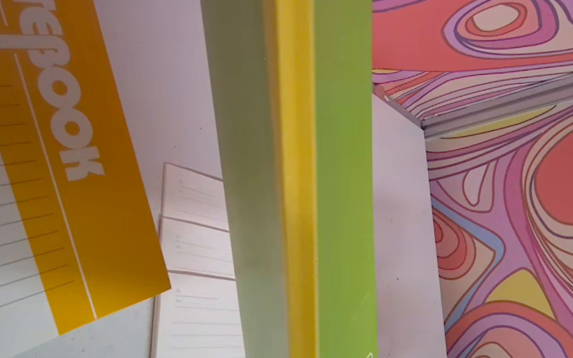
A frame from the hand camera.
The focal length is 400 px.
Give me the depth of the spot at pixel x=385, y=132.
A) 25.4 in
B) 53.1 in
A)
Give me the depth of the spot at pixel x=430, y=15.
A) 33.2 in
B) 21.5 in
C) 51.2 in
B)
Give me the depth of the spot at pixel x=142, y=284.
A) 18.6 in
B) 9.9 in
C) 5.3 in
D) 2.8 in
B)
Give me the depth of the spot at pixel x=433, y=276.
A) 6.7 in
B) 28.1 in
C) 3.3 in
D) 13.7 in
B)
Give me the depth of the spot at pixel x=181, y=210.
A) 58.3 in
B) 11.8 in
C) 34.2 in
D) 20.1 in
B)
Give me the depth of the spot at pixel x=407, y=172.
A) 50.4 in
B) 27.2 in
B)
